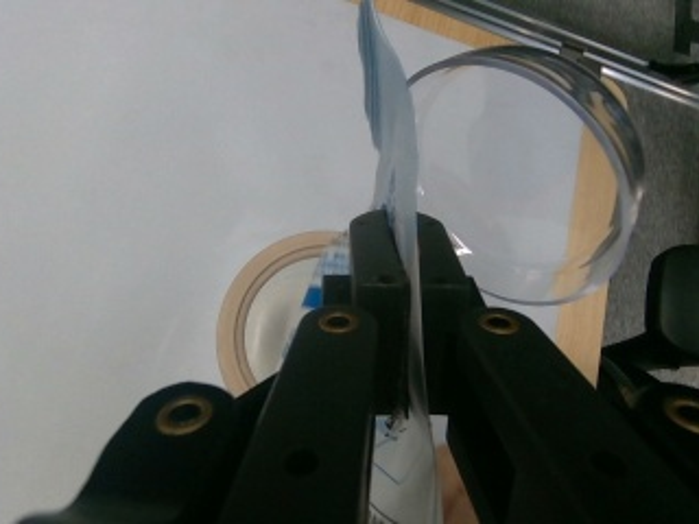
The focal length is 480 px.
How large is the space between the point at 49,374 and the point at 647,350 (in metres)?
0.478

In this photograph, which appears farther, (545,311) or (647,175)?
(647,175)

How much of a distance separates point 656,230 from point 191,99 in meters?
1.161

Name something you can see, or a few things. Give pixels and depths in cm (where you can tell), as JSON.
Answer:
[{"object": "clear round container", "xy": [555, 184]}, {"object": "tan tape roll", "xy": [254, 287], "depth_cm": 17.4}]

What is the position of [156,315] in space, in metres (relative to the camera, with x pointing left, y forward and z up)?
(0.102, 0.254, -0.028)

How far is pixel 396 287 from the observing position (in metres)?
0.085

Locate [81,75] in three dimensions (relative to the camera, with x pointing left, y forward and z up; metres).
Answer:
(0.157, 0.280, 0.109)

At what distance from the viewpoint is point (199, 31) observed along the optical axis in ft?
0.982

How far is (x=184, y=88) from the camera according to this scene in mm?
288

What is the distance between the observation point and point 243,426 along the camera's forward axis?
0.063 m

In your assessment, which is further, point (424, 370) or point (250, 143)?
point (250, 143)

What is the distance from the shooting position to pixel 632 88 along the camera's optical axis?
1200mm

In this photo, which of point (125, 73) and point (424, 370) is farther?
point (125, 73)

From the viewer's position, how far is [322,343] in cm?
7.3

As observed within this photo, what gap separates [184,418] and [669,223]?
4.337ft

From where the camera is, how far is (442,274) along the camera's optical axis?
91 millimetres

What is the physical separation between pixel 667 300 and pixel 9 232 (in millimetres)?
440

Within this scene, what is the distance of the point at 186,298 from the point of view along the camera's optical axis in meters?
0.258
